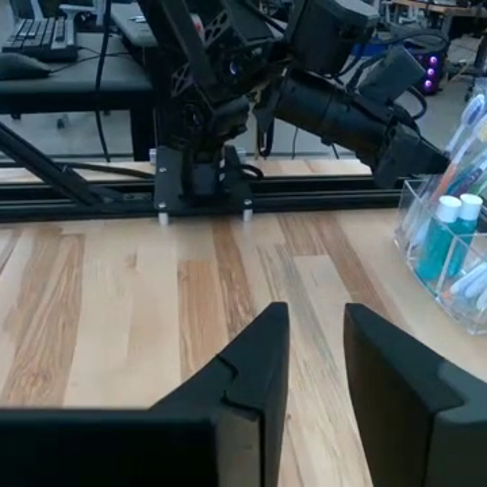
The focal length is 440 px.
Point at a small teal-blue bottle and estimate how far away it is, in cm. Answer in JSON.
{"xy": [438, 238], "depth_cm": 46.0}
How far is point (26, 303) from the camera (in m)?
0.416
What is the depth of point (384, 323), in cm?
9.2
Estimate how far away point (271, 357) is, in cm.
7.4
